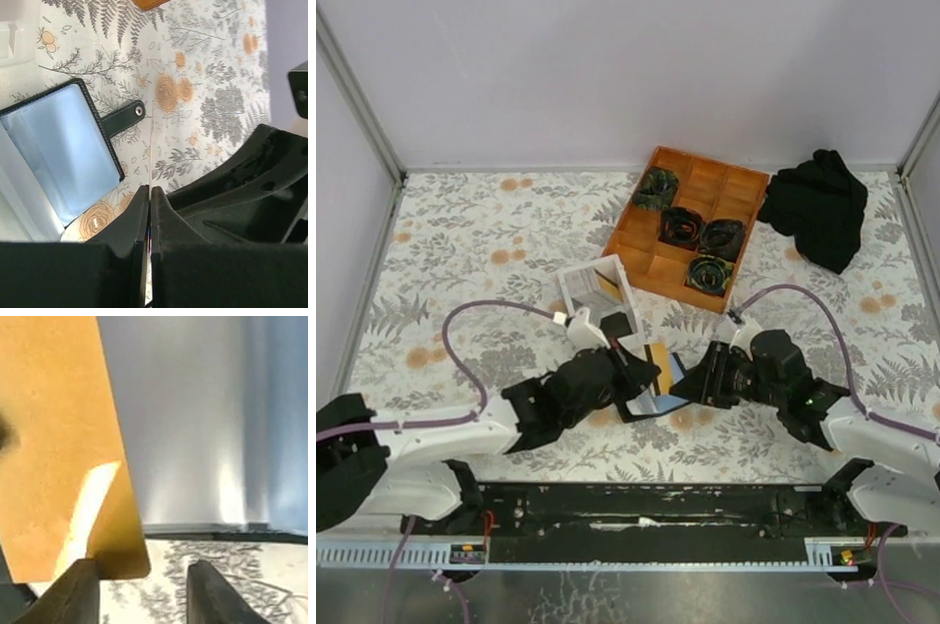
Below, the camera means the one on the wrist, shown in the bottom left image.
- Please tell me the depth of the spot at [75, 577] as seen from the camera. Use a full sentence.
- The spot at [75, 577] lies at roughly 12.7 cm from the camera.
- Which is nearer in depth, the orange-tan credit card at [3, 374] or the spot at [184, 555]? Use a full sentence.
- In the comparison between the orange-tan credit card at [3, 374] and the spot at [184, 555], the closer to the camera is the orange-tan credit card at [3, 374].
- How much farther from the camera is the spot at [172, 509] than the spot at [41, 611]? Use a full sentence.
- The additional distance from the camera to the spot at [172, 509], beyond the spot at [41, 611], is 11.4 cm.
- Please report the distance between the lens and the spot at [102, 404]. Use a full sentence.
- The image puts the spot at [102, 404] at a depth of 12.9 cm.
- Estimate the camera's range to the spot at [26, 594]. Use a full sentence.
- The estimated depth of the spot at [26, 594] from the camera is 35.8 cm.
- depth from camera for the spot at [299, 504]
Use a full sentence.
- Looking through the camera, the spot at [299, 504] is about 19.9 cm away.
- Judging from the image, how far is the orange-tan credit card at [3, 374] from the spot at [102, 404]? Use a full sentence.
- The spot at [102, 404] lies at a distance from the orange-tan credit card at [3, 374] of about 2.1 cm.
